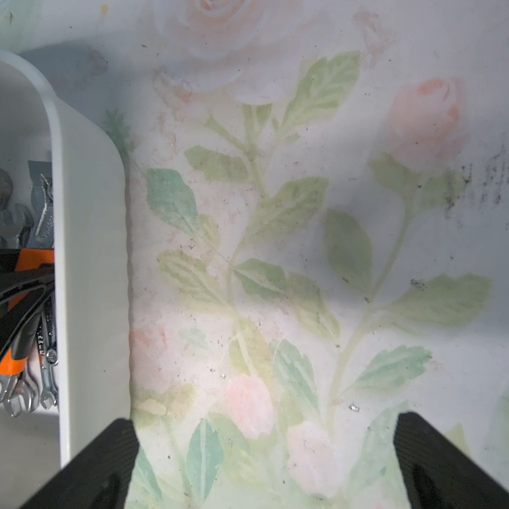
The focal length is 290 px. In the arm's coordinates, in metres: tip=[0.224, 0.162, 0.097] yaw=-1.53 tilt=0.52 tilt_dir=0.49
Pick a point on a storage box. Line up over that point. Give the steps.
Storage box: at (93, 286)
Going straight down, the gripper lands at: (291, 346)
Error right in the image: about -0.105 m
Error up in the image: about 0.036 m
Image right, in the arm's axes = (cos(yaw), sin(yaw)) = (cos(-1.53), sin(-1.53)) = (0.041, -0.999)
Image up, in the arm's axes = (-sin(yaw), cos(yaw)) = (0.999, 0.041)
Move = error right * image right + error up * image up = -0.105 * (0.041, -0.999) + 0.036 * (0.999, 0.041) = (0.032, 0.106) m
New position = tip + move = (0.224, 0.162) + (0.032, 0.106) = (0.256, 0.268) m
Length of the move = sqrt(0.032^2 + 0.106^2) = 0.111 m
Lined up before moving (within 0.02 m)? 0.111 >= 0.02, so no
